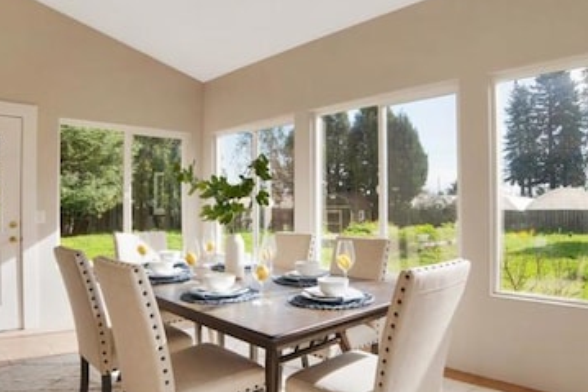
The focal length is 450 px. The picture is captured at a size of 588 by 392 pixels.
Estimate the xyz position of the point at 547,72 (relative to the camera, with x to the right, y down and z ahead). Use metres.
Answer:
(1.63, -0.79, 2.80)

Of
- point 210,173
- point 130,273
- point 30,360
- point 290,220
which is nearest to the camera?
point 130,273

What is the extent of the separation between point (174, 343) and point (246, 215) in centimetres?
265

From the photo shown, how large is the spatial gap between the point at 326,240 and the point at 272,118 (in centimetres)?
134

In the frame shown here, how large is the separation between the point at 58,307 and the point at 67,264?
7.74 ft

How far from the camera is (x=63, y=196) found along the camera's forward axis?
4.46 meters

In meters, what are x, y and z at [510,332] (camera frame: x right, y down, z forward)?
(1.40, 0.88, 2.90)

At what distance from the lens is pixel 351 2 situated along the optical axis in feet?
11.1

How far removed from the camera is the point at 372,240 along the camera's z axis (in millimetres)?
2844

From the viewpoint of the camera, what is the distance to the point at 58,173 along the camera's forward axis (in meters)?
4.42

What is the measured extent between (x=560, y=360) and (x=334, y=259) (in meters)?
1.52

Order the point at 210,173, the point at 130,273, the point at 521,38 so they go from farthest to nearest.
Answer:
1. the point at 210,173
2. the point at 521,38
3. the point at 130,273

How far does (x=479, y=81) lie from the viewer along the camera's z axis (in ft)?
9.86

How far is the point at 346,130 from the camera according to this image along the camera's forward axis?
13.1ft

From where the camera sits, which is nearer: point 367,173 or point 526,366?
point 526,366

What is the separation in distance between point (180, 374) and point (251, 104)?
3259 millimetres

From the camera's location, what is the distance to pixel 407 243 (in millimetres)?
3545

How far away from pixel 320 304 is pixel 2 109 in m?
3.64

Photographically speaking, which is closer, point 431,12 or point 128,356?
point 128,356

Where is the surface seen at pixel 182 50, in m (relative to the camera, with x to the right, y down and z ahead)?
(-1.15, -1.52, 4.66)

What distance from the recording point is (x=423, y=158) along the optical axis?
3438 mm

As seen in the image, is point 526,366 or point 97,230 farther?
point 97,230

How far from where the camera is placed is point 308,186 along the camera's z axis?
4212mm
